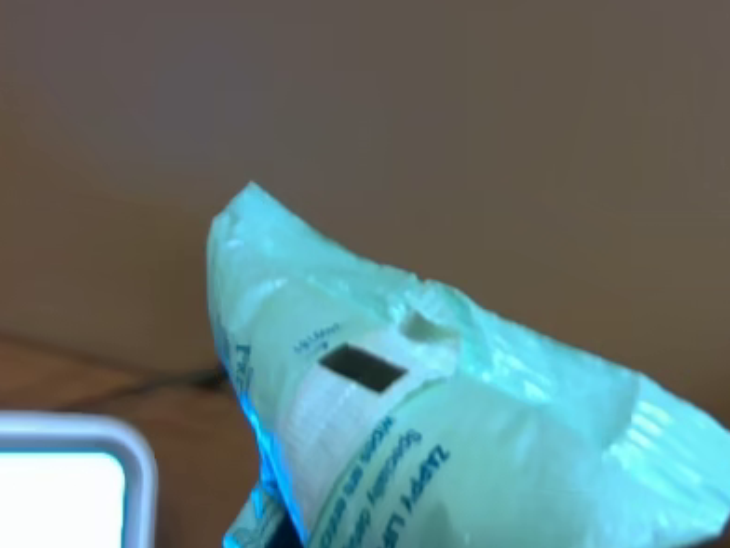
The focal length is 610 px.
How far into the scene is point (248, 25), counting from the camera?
It's roughly 19.1 cm from the lens.
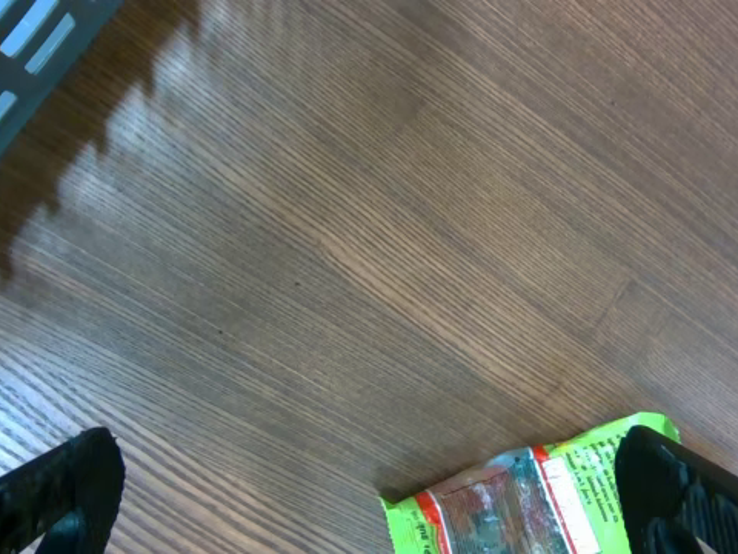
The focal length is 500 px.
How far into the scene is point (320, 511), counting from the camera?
It's roughly 27.0 cm from the lens.
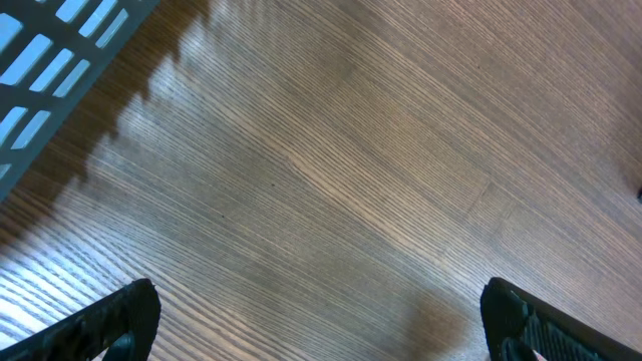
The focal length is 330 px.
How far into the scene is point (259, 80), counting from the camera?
It's roughly 25.5 cm from the lens.
